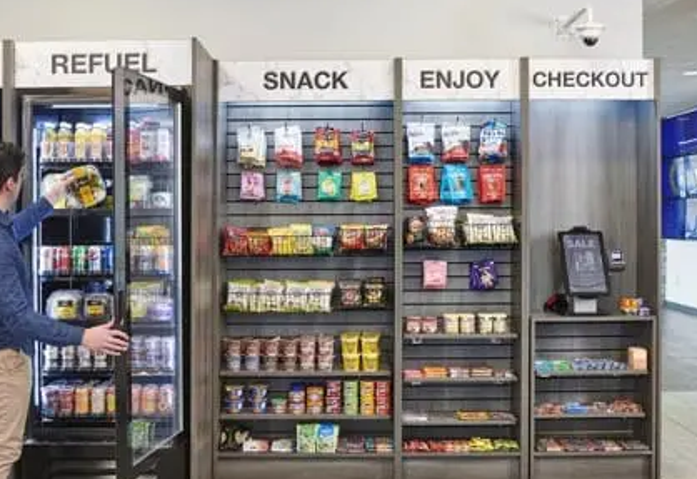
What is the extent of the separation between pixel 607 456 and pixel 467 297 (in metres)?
1.20

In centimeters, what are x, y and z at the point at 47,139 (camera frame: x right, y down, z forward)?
(-156, -52, 482)

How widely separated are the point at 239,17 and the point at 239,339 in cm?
202

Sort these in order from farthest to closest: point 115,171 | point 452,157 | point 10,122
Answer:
point 452,157 → point 10,122 → point 115,171

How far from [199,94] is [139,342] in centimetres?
133

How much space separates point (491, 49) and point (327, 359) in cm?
222

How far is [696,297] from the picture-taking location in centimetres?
1531

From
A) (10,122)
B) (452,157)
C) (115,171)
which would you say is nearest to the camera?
(115,171)

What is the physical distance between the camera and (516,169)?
5.61m

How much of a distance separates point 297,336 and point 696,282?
1119 centimetres

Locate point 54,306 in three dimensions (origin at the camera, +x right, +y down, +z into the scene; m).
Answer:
(-1.55, 0.35, 4.87)

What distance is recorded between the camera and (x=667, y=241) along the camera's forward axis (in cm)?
1641

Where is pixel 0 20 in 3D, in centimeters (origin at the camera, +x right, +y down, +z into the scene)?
(-221, -139, 587)

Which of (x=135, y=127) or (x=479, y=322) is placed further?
(x=479, y=322)

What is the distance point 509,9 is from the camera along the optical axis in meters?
6.06

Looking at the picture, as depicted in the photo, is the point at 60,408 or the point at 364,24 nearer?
the point at 60,408

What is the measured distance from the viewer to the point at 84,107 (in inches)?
198

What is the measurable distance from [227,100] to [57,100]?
3.24ft

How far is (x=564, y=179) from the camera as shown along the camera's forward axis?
19.7 feet

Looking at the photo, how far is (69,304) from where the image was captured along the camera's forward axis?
4.88m

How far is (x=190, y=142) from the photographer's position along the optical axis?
4.76 m

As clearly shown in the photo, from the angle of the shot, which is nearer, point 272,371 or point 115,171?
point 115,171

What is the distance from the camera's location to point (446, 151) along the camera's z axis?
5.62 metres
